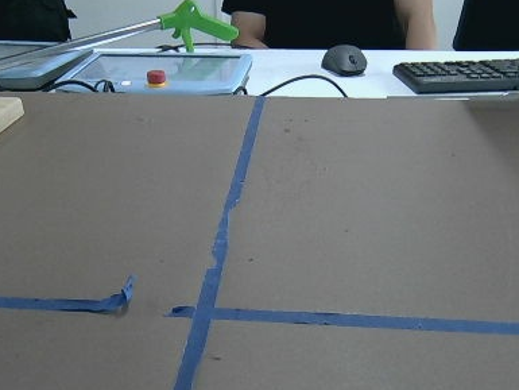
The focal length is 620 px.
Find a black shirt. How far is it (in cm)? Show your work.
Pixel: (320, 6)
Opposite edges: (223, 5), (392, 5)
Span in the image = 392 - 223 = 169 px
Real span ≈ 42.2 cm
Depth = focal length * real span / span in the image = 620 * 42.2 / 169 = 154.8 cm
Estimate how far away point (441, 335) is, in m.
0.319
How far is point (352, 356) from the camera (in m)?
0.305
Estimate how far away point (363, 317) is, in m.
0.334
